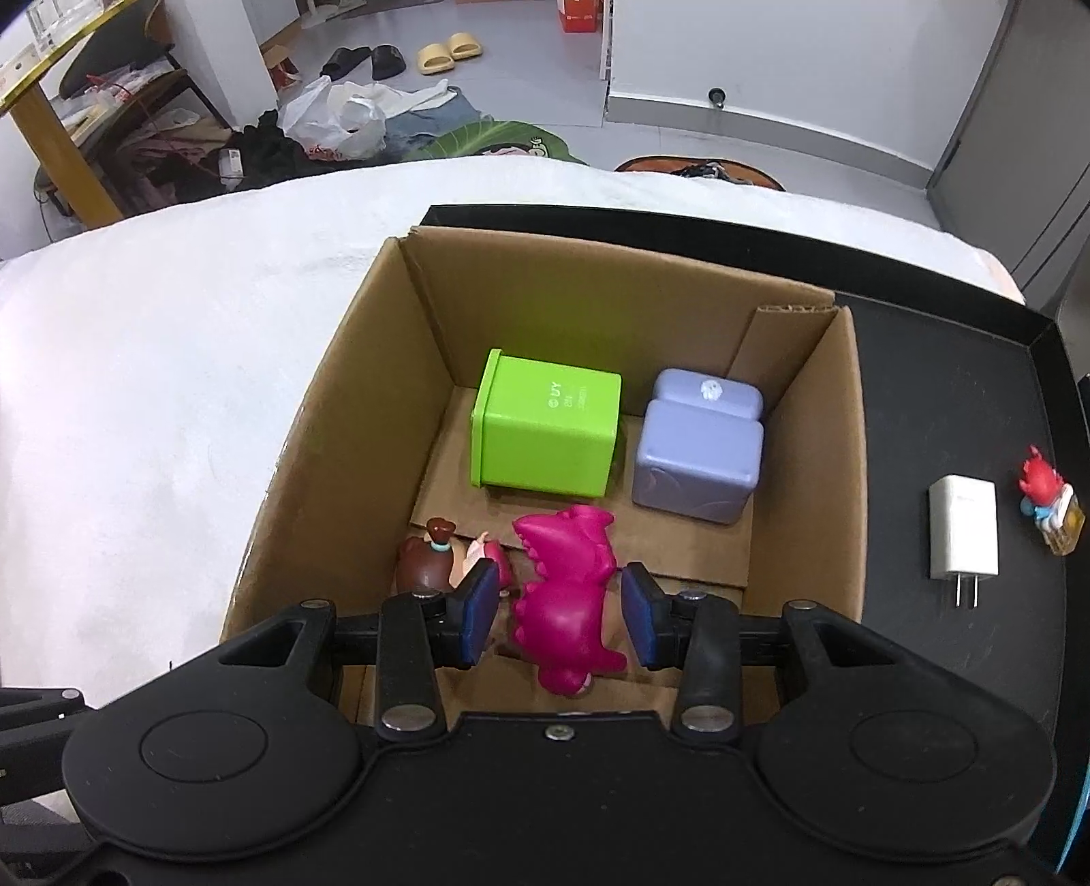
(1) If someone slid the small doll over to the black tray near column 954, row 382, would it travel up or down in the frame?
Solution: Up.
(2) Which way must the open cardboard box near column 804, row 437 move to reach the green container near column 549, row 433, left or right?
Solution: Left.
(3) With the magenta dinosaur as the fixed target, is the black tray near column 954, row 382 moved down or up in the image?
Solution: Down.
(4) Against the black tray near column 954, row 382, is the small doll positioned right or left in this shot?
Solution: Left.
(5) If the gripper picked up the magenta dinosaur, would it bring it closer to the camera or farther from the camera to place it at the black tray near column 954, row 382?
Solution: Farther.
